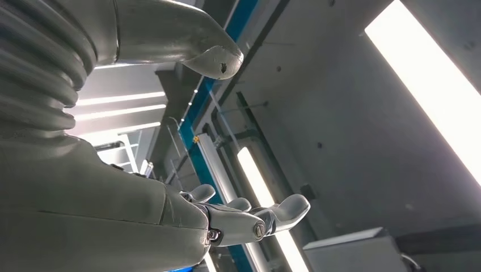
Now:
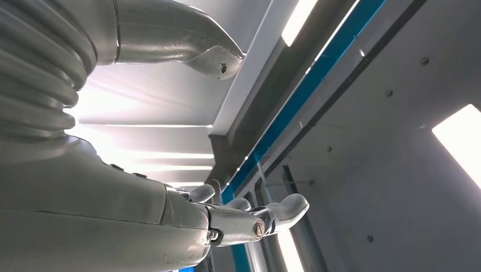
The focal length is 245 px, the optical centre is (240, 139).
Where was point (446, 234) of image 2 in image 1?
[377, 129]
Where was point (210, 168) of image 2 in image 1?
[164, 105]
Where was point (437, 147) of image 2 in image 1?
[373, 52]
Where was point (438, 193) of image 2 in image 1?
[372, 95]
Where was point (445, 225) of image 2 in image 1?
[377, 122]
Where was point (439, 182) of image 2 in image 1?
[373, 85]
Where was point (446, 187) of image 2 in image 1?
[379, 89]
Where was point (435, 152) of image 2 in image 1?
[371, 57]
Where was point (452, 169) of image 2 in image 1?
[384, 71]
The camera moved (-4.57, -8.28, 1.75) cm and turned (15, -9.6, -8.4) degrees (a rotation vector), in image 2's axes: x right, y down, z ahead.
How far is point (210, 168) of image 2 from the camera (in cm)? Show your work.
Same point in image 1: (164, 105)
Lens distortion: small
Without the rotation = (164, 105) rotated by (-15, 9.6, 8.4) degrees = (208, 162)
Shift in y = 162 − 168 = -6 px, too small to triangulate
Estimated depth ≈ 409.4 cm
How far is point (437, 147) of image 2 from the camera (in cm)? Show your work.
Same point in image 1: (373, 52)
Lens distortion: small
Without the rotation = (373, 52) rotated by (-15, 9.6, 8.4) degrees = (431, 138)
Shift in y = 138 − 147 = -9 px, too small to triangulate
Estimated depth ≈ 211.2 cm
